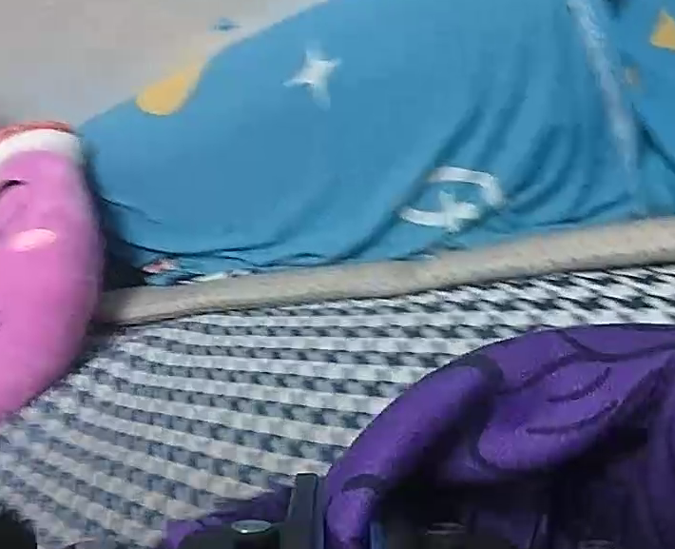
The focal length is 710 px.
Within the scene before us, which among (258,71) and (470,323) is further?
(258,71)

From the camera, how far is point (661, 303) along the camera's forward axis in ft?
1.000

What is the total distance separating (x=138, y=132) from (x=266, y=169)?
165 mm

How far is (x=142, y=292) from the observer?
63.3 cm

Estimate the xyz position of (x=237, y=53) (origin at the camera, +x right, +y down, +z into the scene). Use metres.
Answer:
(-0.077, -0.171, 0.527)

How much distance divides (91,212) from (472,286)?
36.7 cm

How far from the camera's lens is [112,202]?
0.667 meters

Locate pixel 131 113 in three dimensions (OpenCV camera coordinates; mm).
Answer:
(-188, -150, 626)

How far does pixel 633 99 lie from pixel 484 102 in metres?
0.090

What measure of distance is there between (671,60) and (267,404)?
290mm

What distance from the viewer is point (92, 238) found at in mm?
595

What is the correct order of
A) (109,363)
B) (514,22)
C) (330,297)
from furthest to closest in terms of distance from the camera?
(109,363)
(330,297)
(514,22)

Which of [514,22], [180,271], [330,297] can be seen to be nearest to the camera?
[514,22]

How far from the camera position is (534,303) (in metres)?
0.358

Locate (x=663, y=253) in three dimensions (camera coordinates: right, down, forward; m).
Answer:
(0.161, -0.012, 0.326)

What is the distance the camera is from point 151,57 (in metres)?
0.669

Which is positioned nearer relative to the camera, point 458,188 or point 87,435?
point 458,188

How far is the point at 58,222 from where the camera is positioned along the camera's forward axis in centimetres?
57.8

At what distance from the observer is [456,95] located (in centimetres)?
39.8

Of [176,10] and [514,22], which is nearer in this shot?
[514,22]

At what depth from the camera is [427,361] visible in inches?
14.31

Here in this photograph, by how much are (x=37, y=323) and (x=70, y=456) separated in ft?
0.396

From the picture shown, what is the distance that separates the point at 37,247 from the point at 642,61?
18.66 inches
